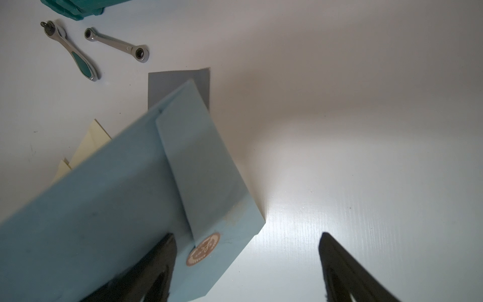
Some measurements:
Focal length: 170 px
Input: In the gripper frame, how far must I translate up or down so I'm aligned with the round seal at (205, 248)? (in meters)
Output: 0.043 down
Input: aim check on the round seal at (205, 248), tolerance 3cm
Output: nope
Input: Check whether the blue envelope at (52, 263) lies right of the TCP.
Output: nope
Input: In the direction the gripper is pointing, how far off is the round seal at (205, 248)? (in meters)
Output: 0.027
